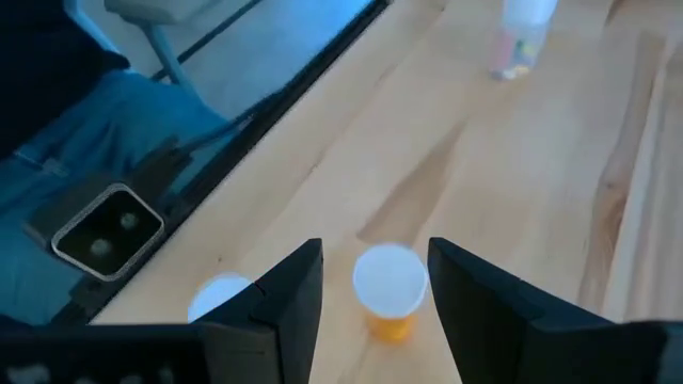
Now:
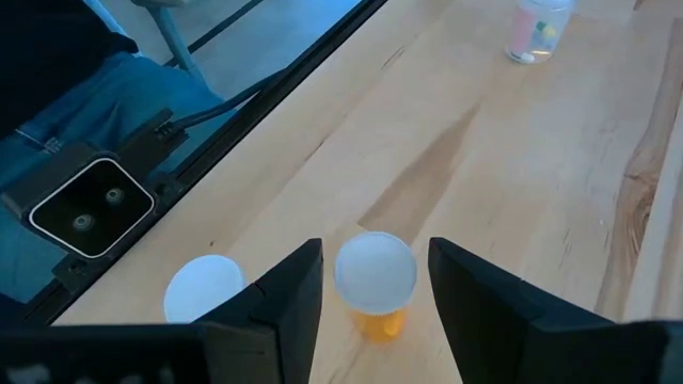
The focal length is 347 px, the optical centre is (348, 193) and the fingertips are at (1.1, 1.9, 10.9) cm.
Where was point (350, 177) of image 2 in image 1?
[348, 192]
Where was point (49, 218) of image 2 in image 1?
[70, 244]
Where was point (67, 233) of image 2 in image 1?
[86, 257]
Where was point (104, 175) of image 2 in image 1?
[118, 203]
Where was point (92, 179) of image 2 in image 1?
[107, 207]
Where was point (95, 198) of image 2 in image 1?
[111, 224]
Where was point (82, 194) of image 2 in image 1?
[99, 221]
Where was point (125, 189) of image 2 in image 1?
[138, 214]
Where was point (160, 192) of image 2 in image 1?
[168, 213]
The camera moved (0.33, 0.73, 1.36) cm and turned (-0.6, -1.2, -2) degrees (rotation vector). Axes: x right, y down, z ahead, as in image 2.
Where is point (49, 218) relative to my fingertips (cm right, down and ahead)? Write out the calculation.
Match in image 1: (70, 244)
Lens distortion: small
Corrected for the turn = (70, 244) rotated by (0.6, 1.2, 2) degrees = (81, 230)
Parallax in x = 81 - 49 = 32 px
Pixels from centre = 81 - 348 = -267 px
Depth = (focal length * move right - pixels from centre * move ahead) / parallax = (347 * 0.33 - (-267) * 1.36) / 32 = (114.51 - (-363.12)) / 32 = 477.63 / 32 = 14.9 cm
Right of the camera ≈ -13.0 cm
Down from the camera ≈ 1.1 cm
From the fingertips = (right, down, depth) - fingertips = (-13.0, 1.1, 14.9) - (1.1, 1.9, 10.9) = (-14.1, -0.8, 4.0) cm
If I closed now, would that point be between the fingertips? no
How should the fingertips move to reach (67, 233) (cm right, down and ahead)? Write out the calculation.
Match in image 1: (86, 257)
Lens distortion: small
Corrected for the turn = (86, 257) rotated by (0.6, 1.2, 2) degrees = (96, 243)
Parallax in x = 96 - 67 = 29 px
Pixels from centre = 96 - 348 = -252 px
Depth = (focal length * move right - pixels from centre * move ahead) / parallax = (347 * 0.33 - (-252) * 1.36) / 29 = (114.51 - (-342.72)) / 29 = 457.23 / 29 = 15.8 cm
Right of the camera ≈ -13.0 cm
Down from the camera ≈ 1.8 cm
From the fingertips = (right, down, depth) - fingertips = (-13.0, 1.8, 15.8) - (1.1, 1.9, 10.9) = (-14.1, -0.1, 4.9) cm
If I closed now, would that point be between the fingertips? no
